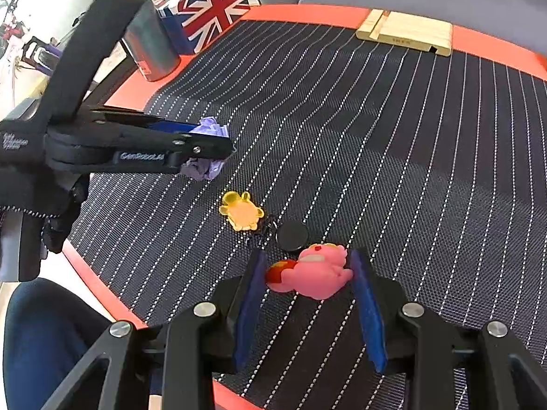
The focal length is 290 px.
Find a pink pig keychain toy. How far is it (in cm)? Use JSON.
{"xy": [313, 271], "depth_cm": 11.3}
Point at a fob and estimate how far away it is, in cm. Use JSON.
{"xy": [293, 234], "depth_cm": 20.9}
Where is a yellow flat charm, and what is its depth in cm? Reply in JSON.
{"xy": [242, 211], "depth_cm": 22.3}
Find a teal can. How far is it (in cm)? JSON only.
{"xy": [150, 37], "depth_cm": 33.2}
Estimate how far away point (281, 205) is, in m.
0.233
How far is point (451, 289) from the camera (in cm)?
17.4
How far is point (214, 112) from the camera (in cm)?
30.0
